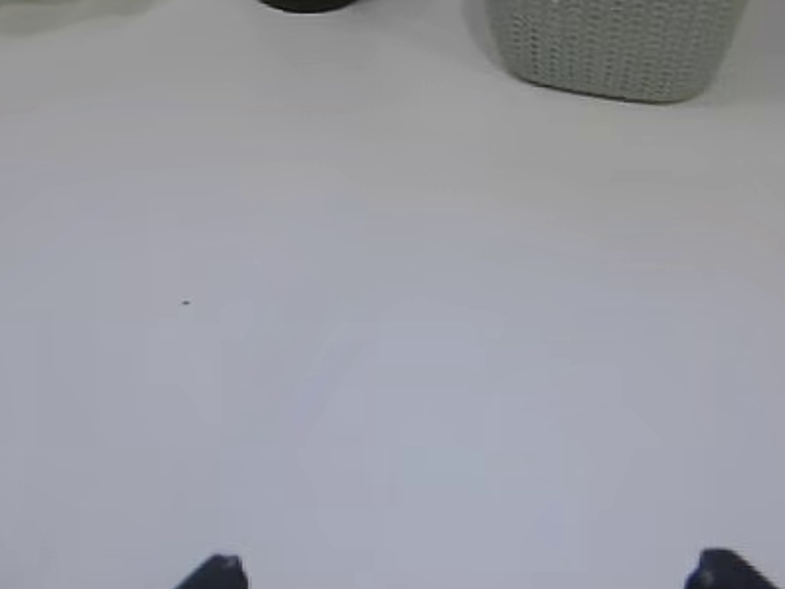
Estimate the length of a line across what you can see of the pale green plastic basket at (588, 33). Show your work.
Physical size ≈ 13.0 cm
Edge pixels: (493, 27), (735, 27)
Size in pixels = 735 - 493 = 242 px
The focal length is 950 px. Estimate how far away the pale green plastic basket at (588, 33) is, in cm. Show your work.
Distance from the camera = focal length · physical size / size in pixels = 950 · 13.0 / 242 = 51.0 cm
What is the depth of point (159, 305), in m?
0.433
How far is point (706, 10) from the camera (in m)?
0.485
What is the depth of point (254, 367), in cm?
41.2
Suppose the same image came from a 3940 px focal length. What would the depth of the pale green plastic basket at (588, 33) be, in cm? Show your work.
Distance from the camera = focal length · physical size / size in pixels = 3940 · 13.0 / 242 = 211.7 cm
